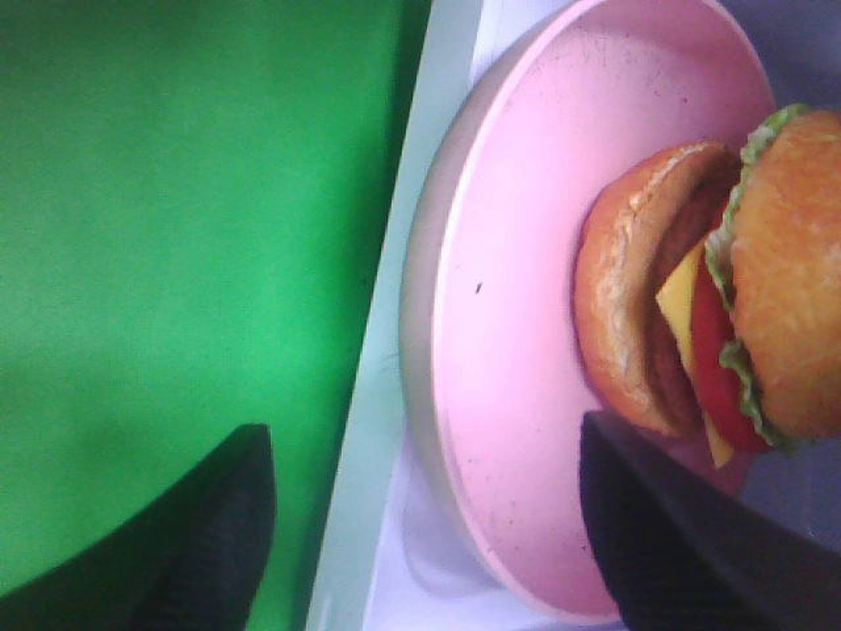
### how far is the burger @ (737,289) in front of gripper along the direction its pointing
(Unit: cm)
Roughly 8.4 cm.

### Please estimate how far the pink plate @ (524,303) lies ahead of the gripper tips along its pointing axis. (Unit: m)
Roughly 0.107 m.

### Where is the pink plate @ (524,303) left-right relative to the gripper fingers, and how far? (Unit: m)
0.038 m to the right.

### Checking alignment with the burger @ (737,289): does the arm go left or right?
Right.

